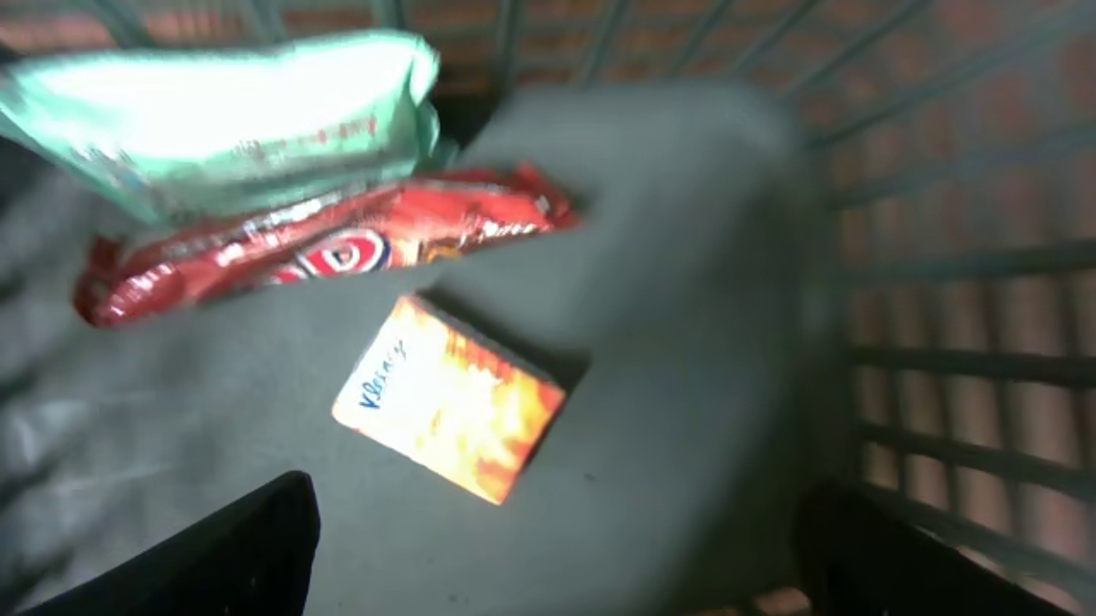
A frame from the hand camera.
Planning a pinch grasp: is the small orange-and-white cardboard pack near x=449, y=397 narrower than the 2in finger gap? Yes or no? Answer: No.
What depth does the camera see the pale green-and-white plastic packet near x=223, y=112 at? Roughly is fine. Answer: 0.16m.
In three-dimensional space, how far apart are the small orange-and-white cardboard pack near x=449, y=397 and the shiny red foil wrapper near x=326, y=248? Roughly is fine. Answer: 0.07m.
